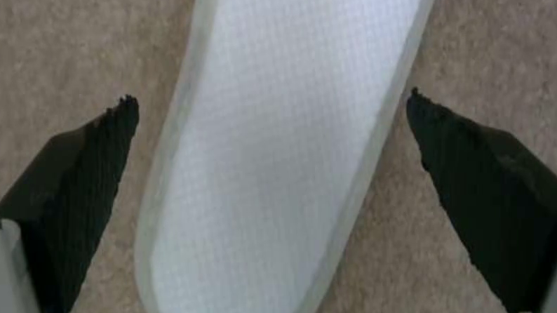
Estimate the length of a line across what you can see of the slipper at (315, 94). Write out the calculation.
True span ≈ 9.2 cm
Endpoints: (182, 65), (395, 112)
Span in the image = √((395 - 182)² + (112 - 65)²) = 218 px
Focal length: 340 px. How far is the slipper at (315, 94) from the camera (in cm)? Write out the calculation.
Distance from the camera = focal length × true span / span in the image = 340 × 9.2 / 218 = 14.3 cm
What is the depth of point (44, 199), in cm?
7.4
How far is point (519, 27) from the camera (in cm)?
15.1
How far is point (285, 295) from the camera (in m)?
0.138
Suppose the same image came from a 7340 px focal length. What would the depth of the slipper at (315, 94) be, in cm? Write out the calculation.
Distance from the camera = focal length × true span / span in the image = 7340 × 9.2 / 218 = 309.8 cm
